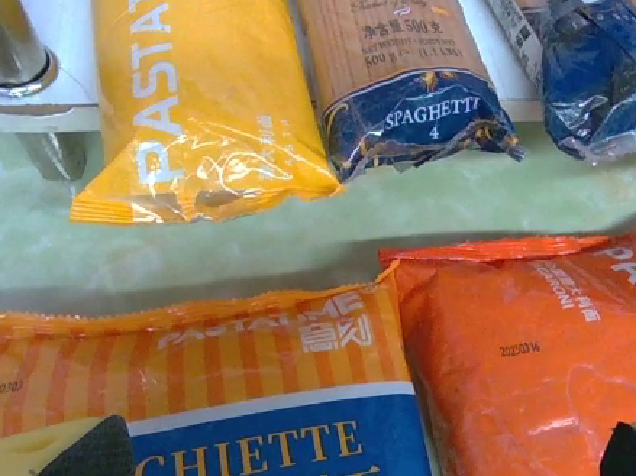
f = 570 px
Given the orange bag seen at (583, 366) and the dark blue pack seen at (381, 18), which one is closer to the end-effector's fingertips? Answer: the orange bag
Which is closer to the gripper's fingertips, the yellow pack seen at (191, 48) or the blue-orange bag seen at (249, 466)? Answer: the blue-orange bag
